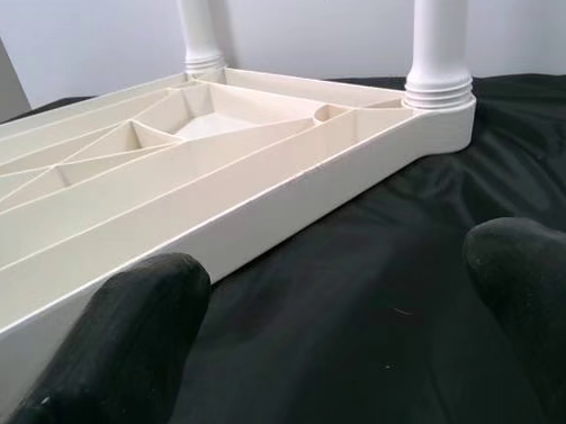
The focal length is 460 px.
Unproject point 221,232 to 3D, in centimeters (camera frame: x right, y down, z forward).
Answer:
(-3.1, 1.0, 23.4)

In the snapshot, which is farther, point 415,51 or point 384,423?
point 415,51

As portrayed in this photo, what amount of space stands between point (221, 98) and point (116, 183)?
0.817 ft

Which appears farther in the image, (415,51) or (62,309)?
(415,51)

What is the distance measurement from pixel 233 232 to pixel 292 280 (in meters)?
0.041

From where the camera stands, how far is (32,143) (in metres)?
0.413

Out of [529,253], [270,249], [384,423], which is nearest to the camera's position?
[529,253]

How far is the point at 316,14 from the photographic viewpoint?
53.8 centimetres

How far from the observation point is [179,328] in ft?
0.279

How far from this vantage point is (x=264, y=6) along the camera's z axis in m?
0.561

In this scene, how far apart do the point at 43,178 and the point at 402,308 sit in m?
0.253

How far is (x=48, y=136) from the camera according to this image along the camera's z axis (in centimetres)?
42.3

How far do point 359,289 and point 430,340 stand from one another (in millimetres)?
47

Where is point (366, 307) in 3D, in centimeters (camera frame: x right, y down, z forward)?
(4.1, 4.7, 21.9)

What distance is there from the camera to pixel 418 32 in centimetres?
33.7

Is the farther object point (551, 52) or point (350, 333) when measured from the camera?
point (551, 52)

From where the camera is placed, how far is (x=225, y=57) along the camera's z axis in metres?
0.610

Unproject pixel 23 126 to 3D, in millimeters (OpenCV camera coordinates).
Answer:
(-237, -78, 419)

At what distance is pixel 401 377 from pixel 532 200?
16.2 centimetres

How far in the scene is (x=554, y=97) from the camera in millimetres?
419

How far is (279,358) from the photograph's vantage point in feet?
0.651

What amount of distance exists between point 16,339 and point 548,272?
183 millimetres

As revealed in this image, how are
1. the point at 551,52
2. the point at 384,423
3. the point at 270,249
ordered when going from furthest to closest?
the point at 551,52, the point at 270,249, the point at 384,423
